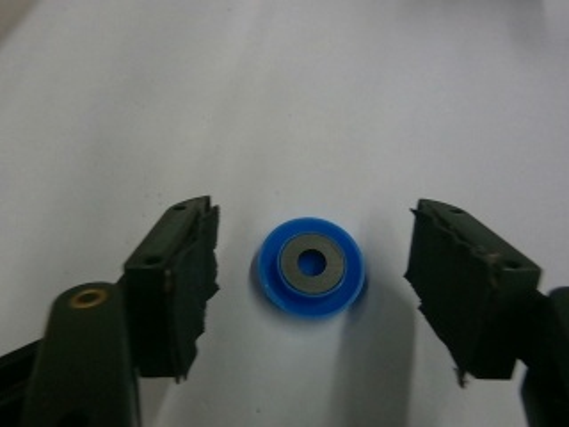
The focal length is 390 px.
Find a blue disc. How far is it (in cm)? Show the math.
Pixel: (315, 305)
Endpoints: (288, 223), (333, 314)
Size in pixels = sqrt((333 - 288)^2 + (314 - 223)^2) = 102 px
Real size: about 2.8 cm
Depth = focal length * real size / size in pixels = 390 * 2.8 / 102 = 10.7 cm
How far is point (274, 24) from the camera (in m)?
0.166
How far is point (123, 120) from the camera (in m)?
0.137
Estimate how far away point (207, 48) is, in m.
0.157
